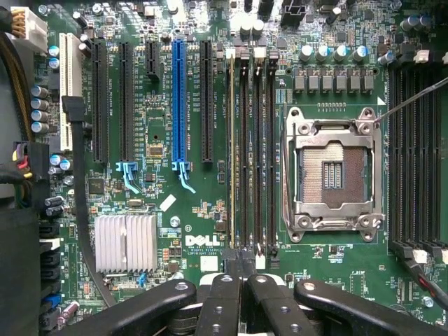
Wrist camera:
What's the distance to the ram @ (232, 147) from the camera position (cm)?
approximately 20.4 cm
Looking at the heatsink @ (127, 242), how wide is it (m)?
approximately 0.045 m
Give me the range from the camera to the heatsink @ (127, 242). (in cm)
approximately 20.4 cm
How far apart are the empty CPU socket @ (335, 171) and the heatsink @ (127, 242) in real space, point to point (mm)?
approximately 165 mm
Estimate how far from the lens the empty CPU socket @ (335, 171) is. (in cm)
approximately 20.8 cm
